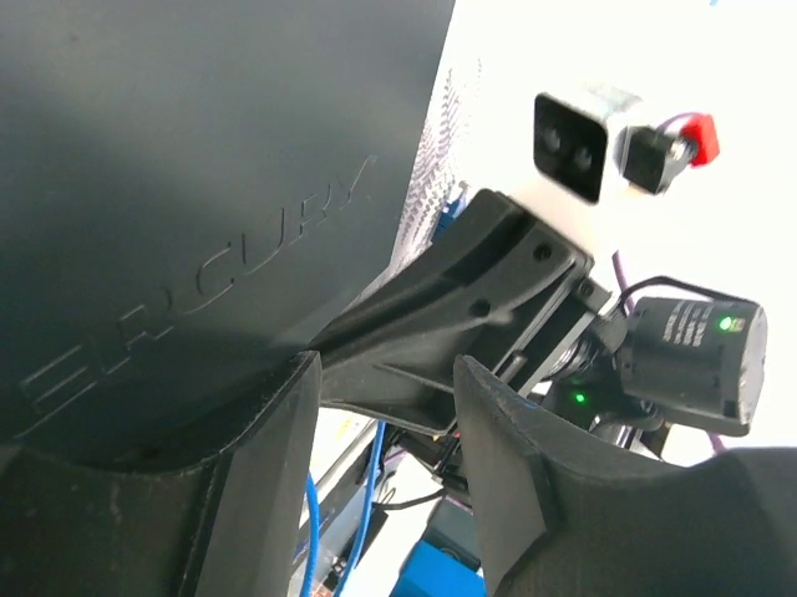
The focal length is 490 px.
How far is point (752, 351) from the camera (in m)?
0.220
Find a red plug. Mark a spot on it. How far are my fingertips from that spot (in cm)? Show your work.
Where the fingertips would meet: pixel (384, 362), depth ≈ 14.9 cm
Red plug: pixel (701, 129), depth ≈ 18.7 cm
Ahead = object depth - fingertip depth = 18.7 - 14.9 = 3.8 cm
Right of the fingertips ≈ 12.3 cm
Down from the fingertips ≈ -8.5 cm
Distance = √(ahead² + right² + down²) = √(3.8² + 12.3² + (-8.5)²) = 15.4 cm
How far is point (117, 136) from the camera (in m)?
0.066
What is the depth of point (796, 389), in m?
0.636
